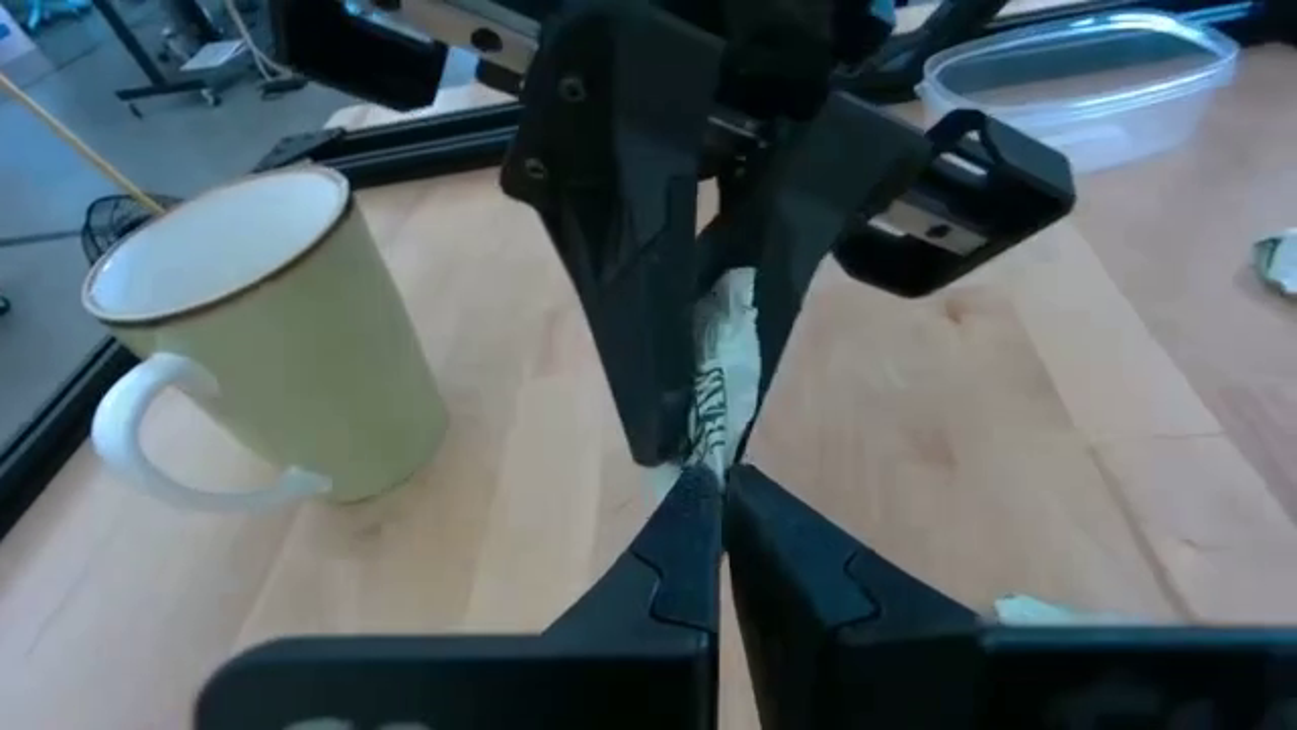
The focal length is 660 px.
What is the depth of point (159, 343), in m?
0.209
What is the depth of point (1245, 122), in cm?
36.2
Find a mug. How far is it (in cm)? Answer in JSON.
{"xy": [246, 293], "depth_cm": 20.8}
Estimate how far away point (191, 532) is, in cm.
29.6
